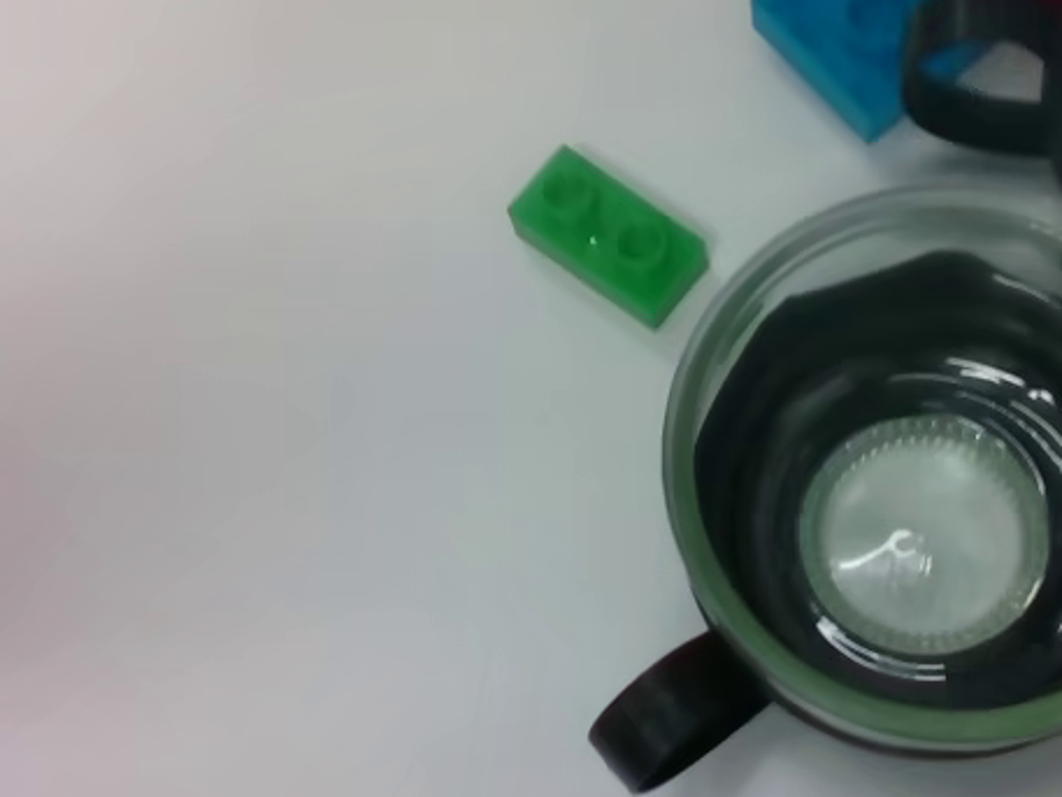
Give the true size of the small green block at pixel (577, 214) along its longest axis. 3 cm
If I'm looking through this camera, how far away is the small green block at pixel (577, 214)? 24 cm
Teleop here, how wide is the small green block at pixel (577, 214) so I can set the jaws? 2 cm
